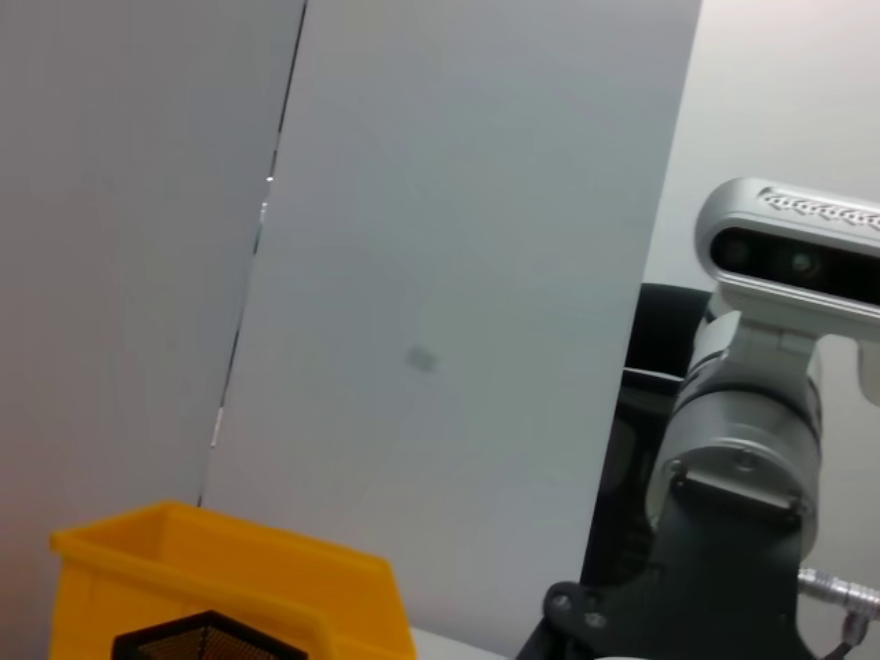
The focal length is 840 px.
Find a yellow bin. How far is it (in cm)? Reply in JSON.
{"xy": [227, 585], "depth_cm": 49.2}
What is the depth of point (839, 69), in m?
1.819
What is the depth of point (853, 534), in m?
2.347
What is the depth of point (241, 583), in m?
0.619
